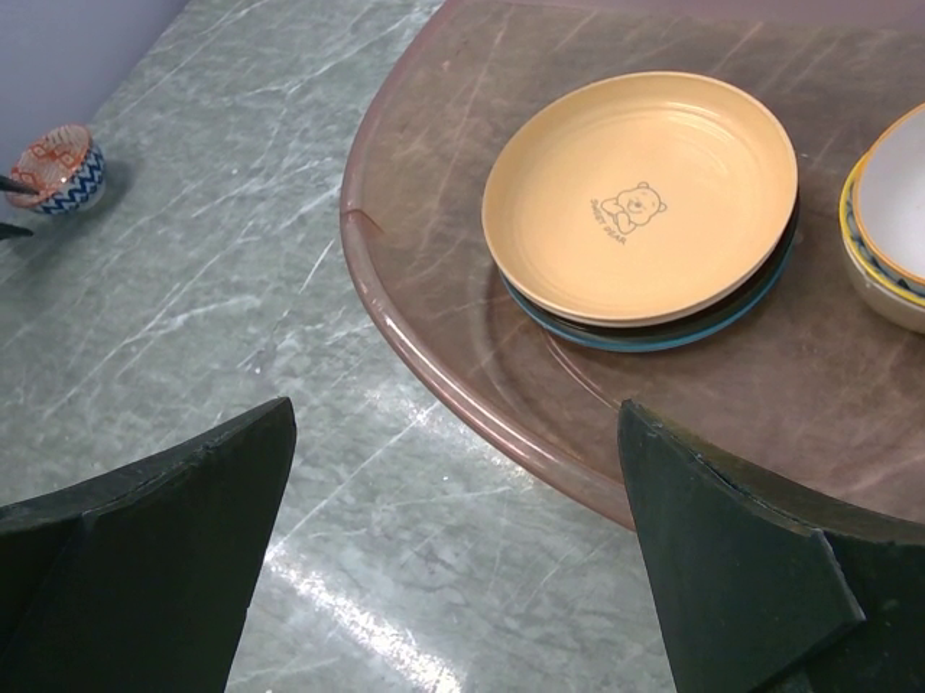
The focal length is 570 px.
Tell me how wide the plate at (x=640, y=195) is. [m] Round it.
About 0.20 metres
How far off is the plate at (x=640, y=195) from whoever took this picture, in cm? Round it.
About 39 centimetres
